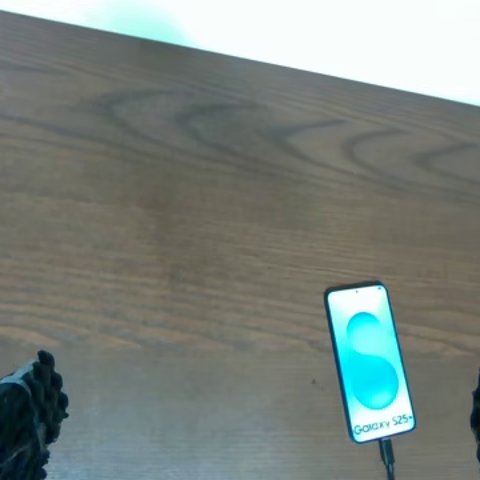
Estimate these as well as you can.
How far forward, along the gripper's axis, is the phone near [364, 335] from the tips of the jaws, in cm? 30.7 cm more.
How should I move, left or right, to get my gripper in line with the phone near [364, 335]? Right for the phone near [364, 335].
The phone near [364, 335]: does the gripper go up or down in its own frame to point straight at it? Shift down.
